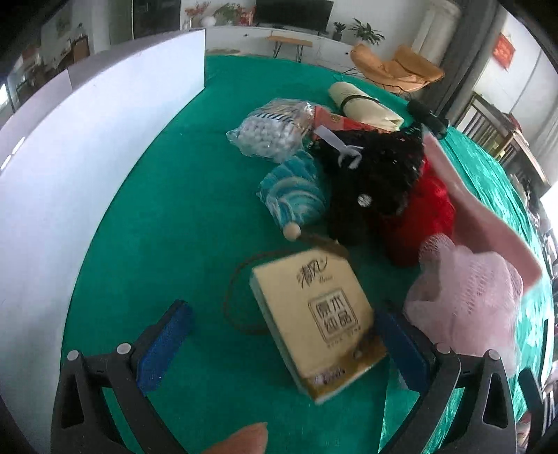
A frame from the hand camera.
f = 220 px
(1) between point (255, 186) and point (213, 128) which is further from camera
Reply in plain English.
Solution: That's point (213, 128).
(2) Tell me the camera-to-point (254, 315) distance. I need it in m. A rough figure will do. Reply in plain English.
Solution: It's 0.12 m away.
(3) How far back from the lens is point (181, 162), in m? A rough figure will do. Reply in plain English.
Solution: It's about 0.17 m away.
